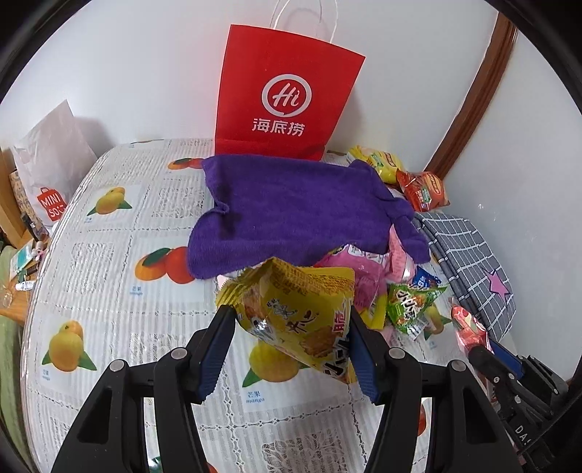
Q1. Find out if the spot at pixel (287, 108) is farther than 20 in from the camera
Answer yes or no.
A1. no

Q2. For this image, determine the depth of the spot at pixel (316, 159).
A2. I'd say 17.7 in.

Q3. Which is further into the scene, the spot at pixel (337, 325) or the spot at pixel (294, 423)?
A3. It would be the spot at pixel (294, 423).

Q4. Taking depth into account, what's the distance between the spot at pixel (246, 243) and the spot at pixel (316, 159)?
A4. Looks like 11.8 in.

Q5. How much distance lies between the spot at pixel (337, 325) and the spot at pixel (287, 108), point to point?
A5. Looks like 14.7 in.

